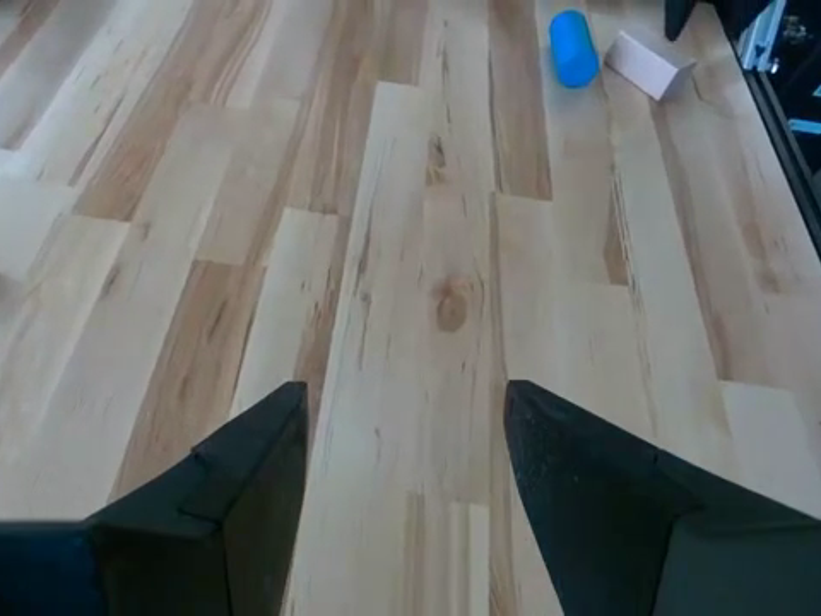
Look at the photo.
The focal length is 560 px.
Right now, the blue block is 441mm from the gripper tips.
